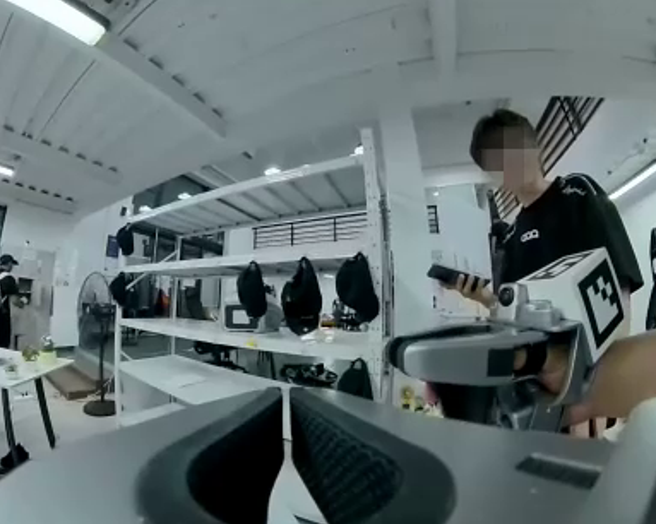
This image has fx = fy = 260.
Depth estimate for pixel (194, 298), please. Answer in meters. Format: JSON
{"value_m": 2.90}
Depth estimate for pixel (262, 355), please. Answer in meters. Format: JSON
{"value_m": 3.54}
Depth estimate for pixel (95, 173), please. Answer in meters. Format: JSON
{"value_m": 2.37}
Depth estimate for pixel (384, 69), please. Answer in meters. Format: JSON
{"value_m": 1.71}
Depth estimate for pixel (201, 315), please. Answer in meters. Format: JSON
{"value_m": 2.94}
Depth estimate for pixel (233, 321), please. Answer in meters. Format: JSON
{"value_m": 1.43}
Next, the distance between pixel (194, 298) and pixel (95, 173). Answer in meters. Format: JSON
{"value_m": 2.12}
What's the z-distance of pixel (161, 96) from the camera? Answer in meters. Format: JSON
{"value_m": 1.47}
